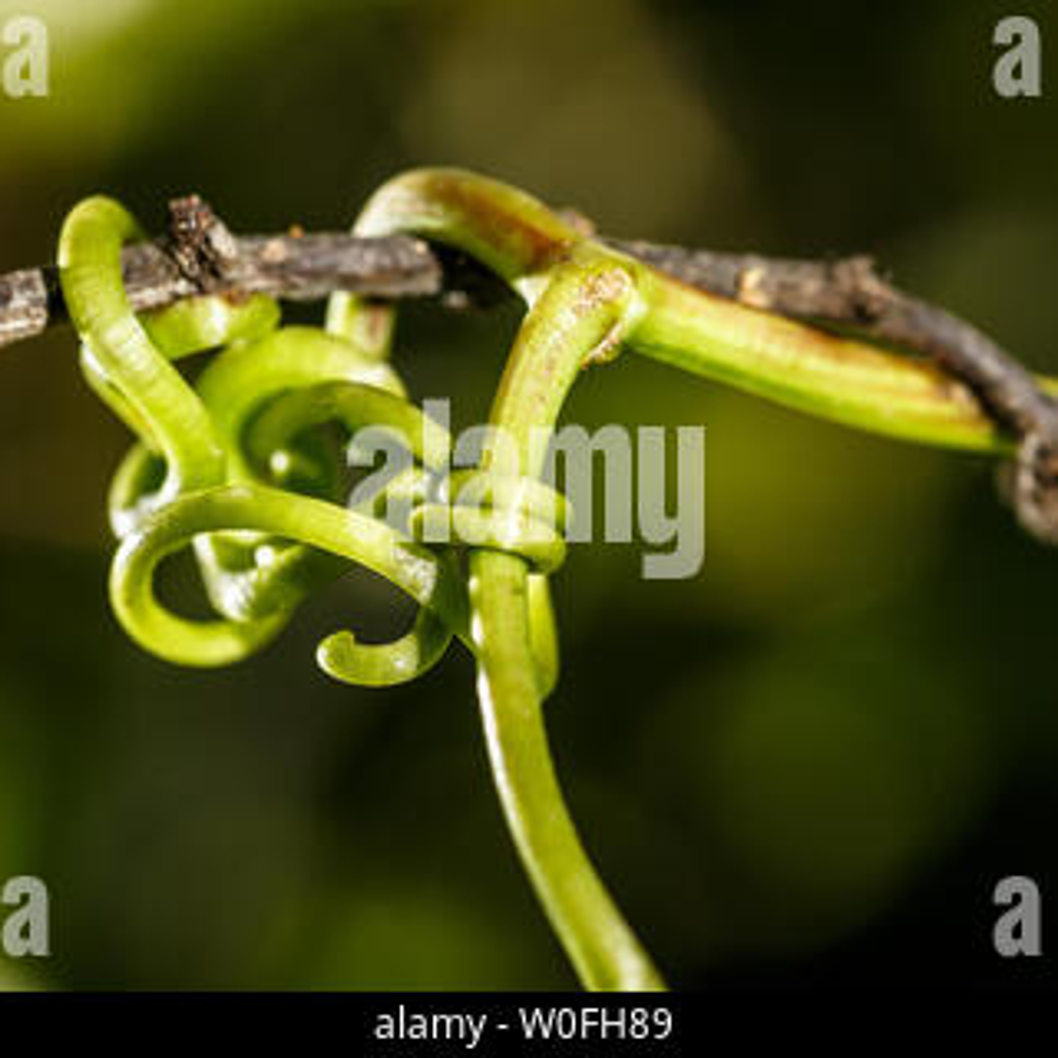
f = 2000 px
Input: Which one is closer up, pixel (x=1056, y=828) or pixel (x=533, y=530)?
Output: Pixel (x=533, y=530)
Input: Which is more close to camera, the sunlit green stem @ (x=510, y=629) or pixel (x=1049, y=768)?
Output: The sunlit green stem @ (x=510, y=629)
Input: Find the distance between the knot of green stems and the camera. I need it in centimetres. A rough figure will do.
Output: 9 centimetres
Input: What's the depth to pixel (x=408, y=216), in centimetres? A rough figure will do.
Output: 9 centimetres
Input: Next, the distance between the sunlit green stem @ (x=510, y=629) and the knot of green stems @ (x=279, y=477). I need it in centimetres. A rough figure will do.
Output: 2 centimetres
